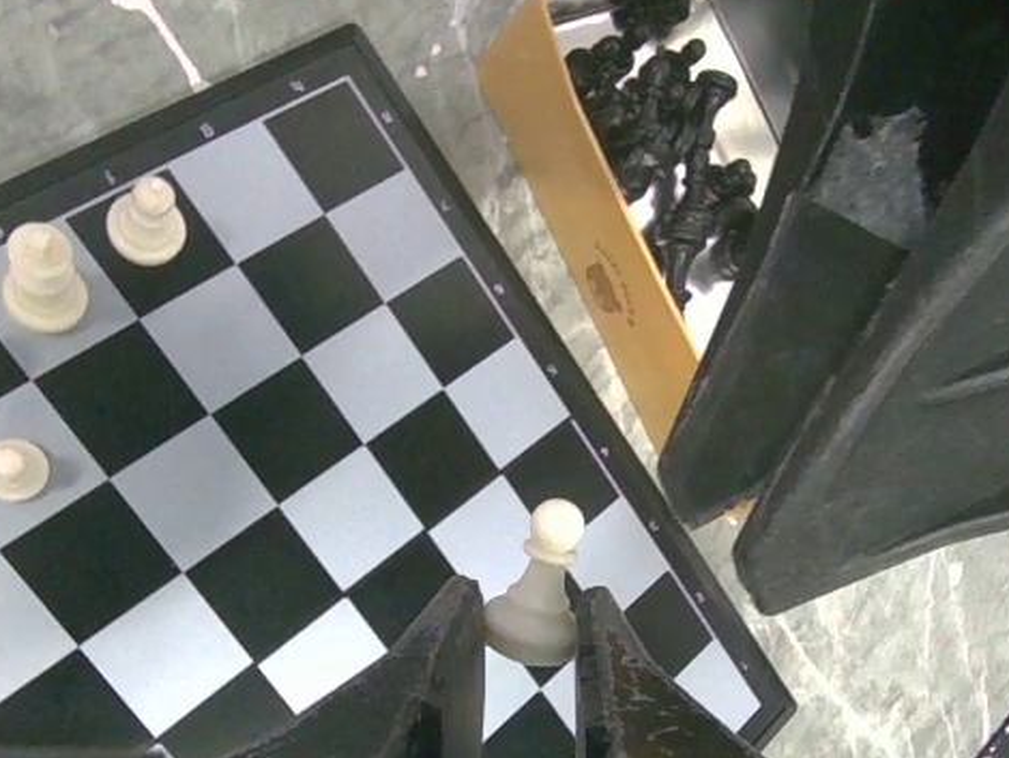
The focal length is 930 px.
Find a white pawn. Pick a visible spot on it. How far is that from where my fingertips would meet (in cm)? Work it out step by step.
Where the fingertips would meet: at (534, 602), depth ≈ 14.9 cm
White pawn: at (527, 615), depth ≈ 13.7 cm
Forward = object depth - fingertip depth = 13.7 - 14.9 = -1.2 cm
Right of the fingertips ≈ -0.1 cm
Down from the fingertips ≈ 0.1 cm
Distance = sqrt(forward^2 + right^2 + down^2) = sqrt((-1.2)^2 + (-0.1)^2 + 0.1^2) = 1.2 cm
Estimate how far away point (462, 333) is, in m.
0.298
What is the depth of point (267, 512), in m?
0.265
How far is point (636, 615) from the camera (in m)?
0.320
